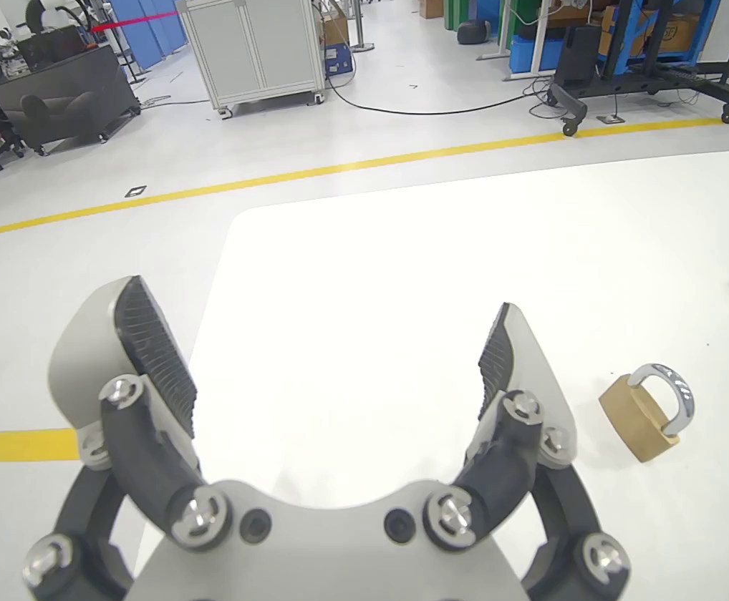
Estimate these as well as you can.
Compute the depth of point (423, 111) in camera coordinates.
=> 2.28 metres.
Distance, the lock seen at (641, 416) to point (423, 111)?
=> 2.48 metres.
Depth to the lock seen at (641, 416), please.
=> 0.21 metres.
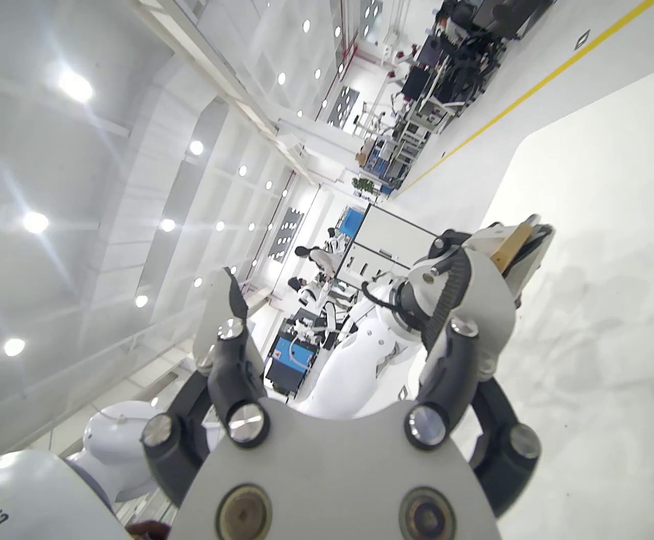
Compute the depth of the padlock seen at (512, 244) in camera coordinates.
=> 0.14 metres.
Distance, the padlock seen at (512, 244) to point (279, 190)?
=> 6.59 metres.
Depth to point (109, 343), please.
=> 3.54 metres.
